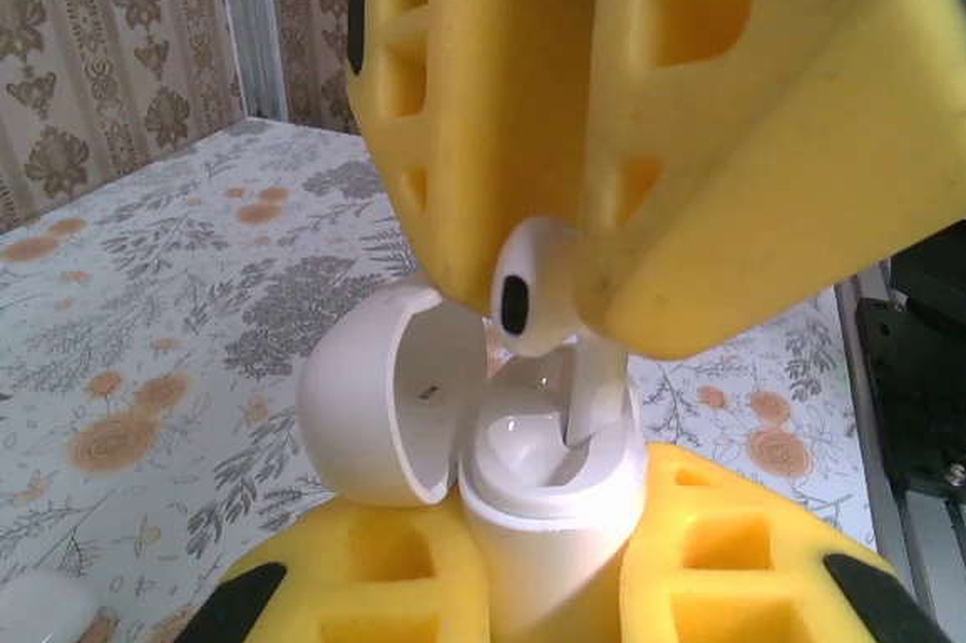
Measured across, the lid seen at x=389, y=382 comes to 2 centimeters.
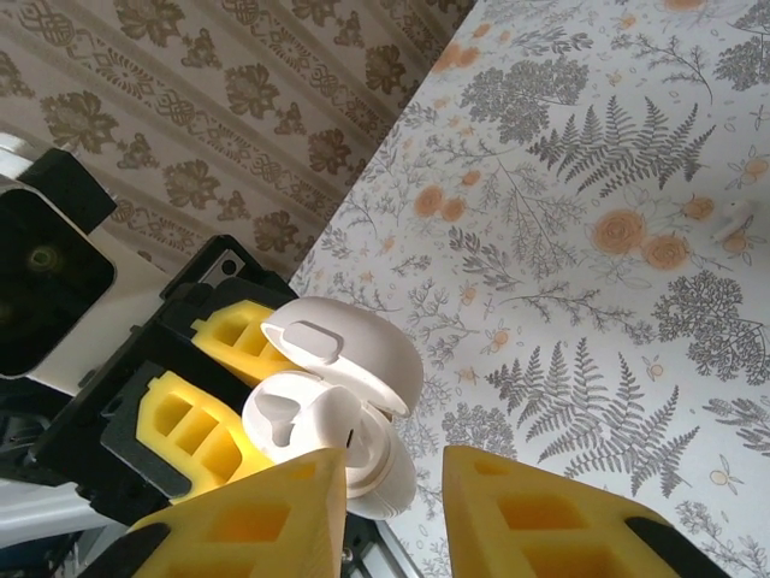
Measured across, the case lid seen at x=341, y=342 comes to 2 centimeters.
